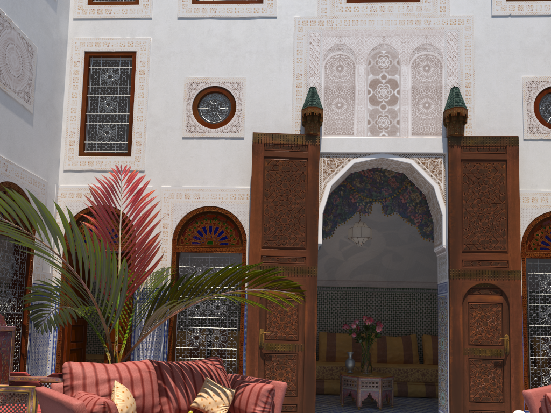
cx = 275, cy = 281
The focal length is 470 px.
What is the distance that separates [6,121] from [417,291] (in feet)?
16.1

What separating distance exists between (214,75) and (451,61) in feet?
6.79

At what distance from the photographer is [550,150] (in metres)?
3.99

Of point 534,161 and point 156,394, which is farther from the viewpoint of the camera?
point 534,161

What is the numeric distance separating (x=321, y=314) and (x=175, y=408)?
3583mm

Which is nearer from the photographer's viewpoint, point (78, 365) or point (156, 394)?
point (78, 365)

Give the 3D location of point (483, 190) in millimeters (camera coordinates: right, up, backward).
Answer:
(1729, 755, -3917)

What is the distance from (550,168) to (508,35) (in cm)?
122

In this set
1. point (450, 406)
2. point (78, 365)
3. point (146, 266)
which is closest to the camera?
point (78, 365)

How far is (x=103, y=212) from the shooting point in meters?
3.22

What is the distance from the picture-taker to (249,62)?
4180mm

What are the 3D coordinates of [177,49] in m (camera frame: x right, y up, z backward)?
(-0.88, 2.08, -4.22)

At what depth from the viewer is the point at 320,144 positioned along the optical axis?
13.3 ft

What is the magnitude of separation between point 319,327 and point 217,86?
3.30m

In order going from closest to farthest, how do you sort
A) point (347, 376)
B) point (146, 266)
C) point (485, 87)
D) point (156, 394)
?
point (156, 394), point (146, 266), point (485, 87), point (347, 376)

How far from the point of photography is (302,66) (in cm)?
415

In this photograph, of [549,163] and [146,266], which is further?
[549,163]

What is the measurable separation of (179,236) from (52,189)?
1.17m

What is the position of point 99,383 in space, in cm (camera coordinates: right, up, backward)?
(-98, -57, -262)

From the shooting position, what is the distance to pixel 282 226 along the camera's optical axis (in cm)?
395

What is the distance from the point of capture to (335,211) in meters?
4.31

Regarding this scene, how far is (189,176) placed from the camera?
4.11m

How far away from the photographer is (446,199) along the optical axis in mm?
3983
